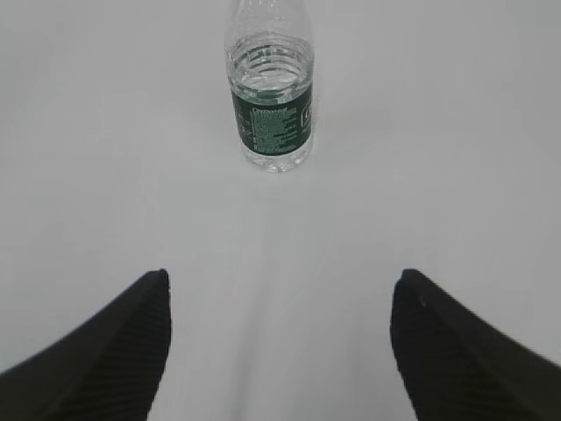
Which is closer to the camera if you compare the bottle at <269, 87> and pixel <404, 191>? The bottle at <269, 87>.
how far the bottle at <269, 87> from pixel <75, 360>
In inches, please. 8.9 inches.
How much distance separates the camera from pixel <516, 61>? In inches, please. 16.1 inches.
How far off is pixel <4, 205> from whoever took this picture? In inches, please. 13.3 inches.
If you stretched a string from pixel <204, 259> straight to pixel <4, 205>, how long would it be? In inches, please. 6.6 inches.
